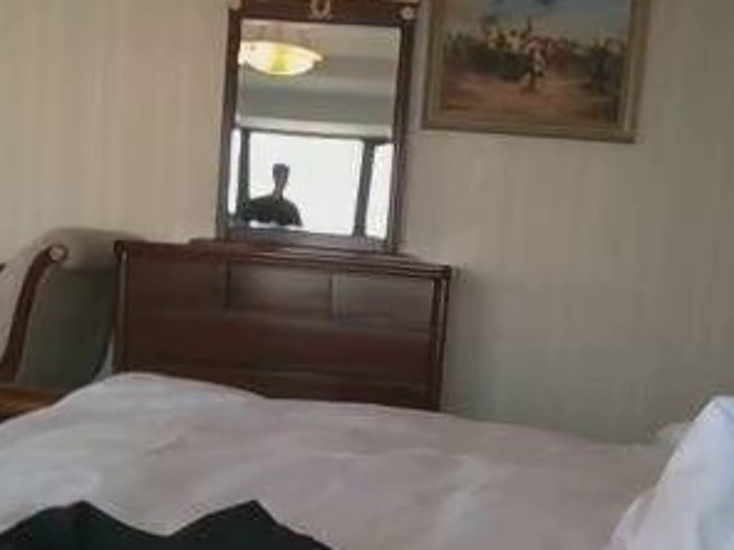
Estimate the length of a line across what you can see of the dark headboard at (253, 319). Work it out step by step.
Physical size: about 109.3 cm
Edge pixels: (120, 309), (444, 335)
Size in the image = sqrt((444 - 120)^2 + (335 - 309)^2) = 325 px
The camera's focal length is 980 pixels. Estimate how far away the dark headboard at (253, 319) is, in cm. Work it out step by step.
Depth = focal length * physical size / size in the image = 980 * 109.3 / 325 = 329.6 cm
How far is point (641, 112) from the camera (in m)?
3.553
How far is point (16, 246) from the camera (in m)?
3.785
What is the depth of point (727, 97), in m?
3.523
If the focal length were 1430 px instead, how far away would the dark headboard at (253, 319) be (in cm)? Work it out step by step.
Depth = focal length * physical size / size in the image = 1430 * 109.3 / 325 = 480.9 cm
